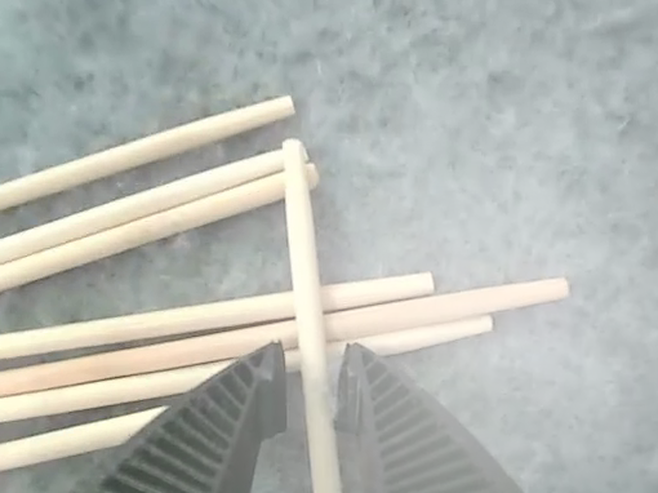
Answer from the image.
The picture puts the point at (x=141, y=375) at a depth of 0.131 m.
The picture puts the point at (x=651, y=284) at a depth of 0.126 m.
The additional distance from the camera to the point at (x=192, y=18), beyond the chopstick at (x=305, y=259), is 0.027 m.
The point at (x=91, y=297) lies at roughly 0.139 m from the camera.
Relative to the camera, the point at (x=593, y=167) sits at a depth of 0.134 m.
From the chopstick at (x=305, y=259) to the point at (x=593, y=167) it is 0.069 m.
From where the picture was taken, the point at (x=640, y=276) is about 0.127 m away.
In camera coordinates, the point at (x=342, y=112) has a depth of 0.144 m.
